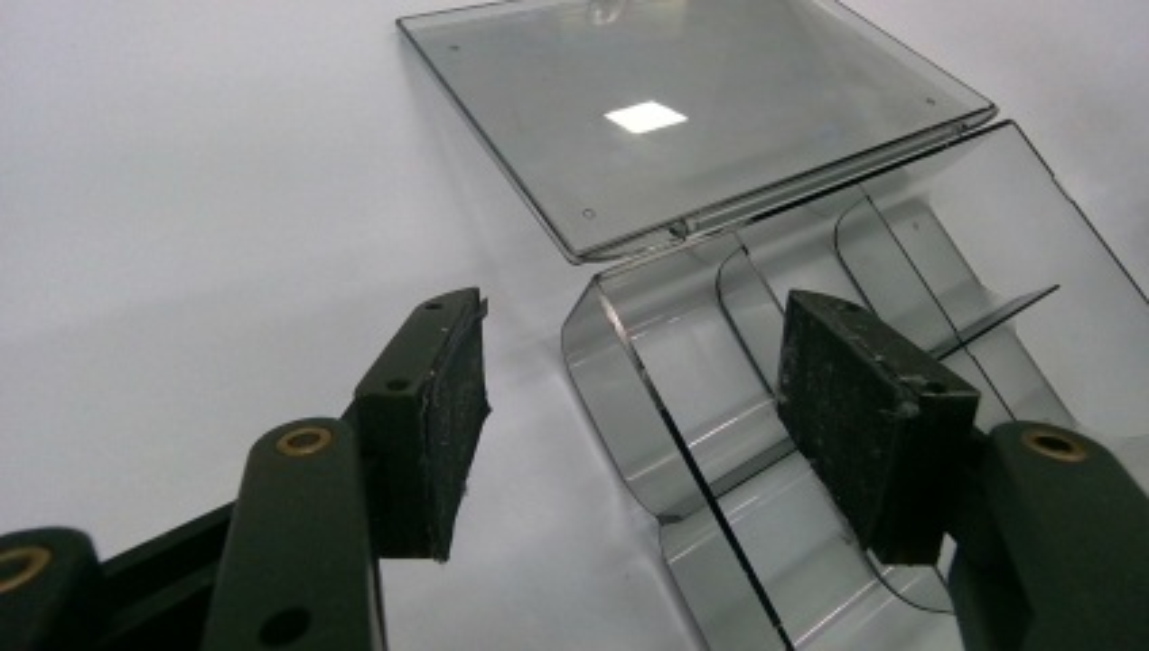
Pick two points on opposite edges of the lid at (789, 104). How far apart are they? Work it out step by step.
Actual span ≈ 18.3 cm
Edge pixels: (483, 138), (962, 85)
Span in pixels = √((962 − 483)² + (138 − 85)²) = 482 px
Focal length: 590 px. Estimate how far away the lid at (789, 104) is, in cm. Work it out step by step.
Depth = focal length × actual span ÷ span in pixels = 590 × 18.3 ÷ 482 = 22.4 cm
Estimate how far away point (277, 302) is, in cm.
16.5
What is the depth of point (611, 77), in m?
0.226
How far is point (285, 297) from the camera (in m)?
0.166
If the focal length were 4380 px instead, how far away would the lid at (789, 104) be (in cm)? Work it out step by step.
Depth = focal length × actual span ÷ span in pixels = 4380 × 18.3 ÷ 482 = 166.3 cm
